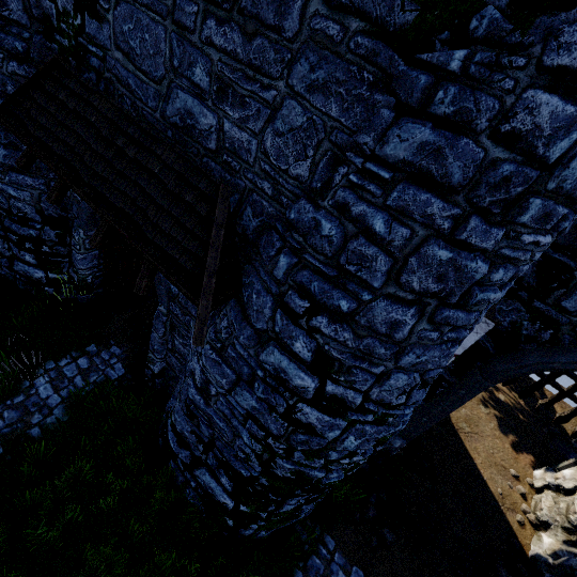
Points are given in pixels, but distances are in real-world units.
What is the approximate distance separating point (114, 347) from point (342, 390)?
7034 millimetres

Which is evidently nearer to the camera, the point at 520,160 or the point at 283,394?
the point at 520,160

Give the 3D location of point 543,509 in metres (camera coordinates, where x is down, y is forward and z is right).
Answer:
(6.43, 10.70, 7.40)

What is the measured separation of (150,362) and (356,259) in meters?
6.59

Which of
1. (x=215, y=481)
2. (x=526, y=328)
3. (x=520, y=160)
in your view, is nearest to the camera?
(x=520, y=160)

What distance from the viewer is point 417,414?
8.66 m

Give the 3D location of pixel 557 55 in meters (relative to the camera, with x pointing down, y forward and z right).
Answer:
(-1.69, 2.52, 1.94)

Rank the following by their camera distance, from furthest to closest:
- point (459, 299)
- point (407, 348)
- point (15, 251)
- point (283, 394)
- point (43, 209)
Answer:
point (15, 251) → point (43, 209) → point (283, 394) → point (407, 348) → point (459, 299)

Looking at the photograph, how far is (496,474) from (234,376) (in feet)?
34.9

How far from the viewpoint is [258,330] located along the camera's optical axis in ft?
16.2

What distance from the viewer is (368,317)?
13.1ft

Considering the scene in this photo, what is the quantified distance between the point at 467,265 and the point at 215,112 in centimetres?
358

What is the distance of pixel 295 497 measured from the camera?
6479 mm

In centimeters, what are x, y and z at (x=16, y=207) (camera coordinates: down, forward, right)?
(-194, 782, -657)

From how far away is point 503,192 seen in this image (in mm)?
3009

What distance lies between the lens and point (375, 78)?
10.5ft

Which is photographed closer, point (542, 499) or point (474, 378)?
point (474, 378)

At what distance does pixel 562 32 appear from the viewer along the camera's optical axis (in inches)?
97.9

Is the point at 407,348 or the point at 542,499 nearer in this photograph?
the point at 407,348

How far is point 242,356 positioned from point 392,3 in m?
4.51

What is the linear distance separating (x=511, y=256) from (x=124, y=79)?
19.2 ft

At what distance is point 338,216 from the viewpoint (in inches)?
151

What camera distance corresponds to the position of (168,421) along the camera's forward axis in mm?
7887
